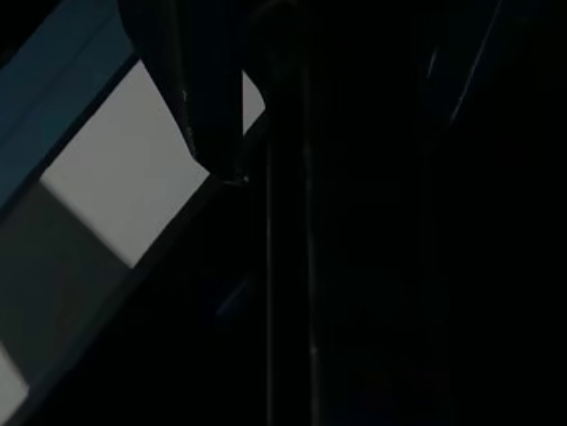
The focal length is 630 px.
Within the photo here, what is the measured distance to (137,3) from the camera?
0.236ft

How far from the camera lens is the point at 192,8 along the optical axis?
64 millimetres

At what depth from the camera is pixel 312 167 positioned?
57 mm

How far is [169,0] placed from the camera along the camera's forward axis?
66 millimetres

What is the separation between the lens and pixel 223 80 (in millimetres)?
69

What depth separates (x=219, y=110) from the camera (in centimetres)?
7.0

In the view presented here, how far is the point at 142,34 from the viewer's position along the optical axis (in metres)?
0.08

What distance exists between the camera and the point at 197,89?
71 millimetres

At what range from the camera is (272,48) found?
6.4 centimetres
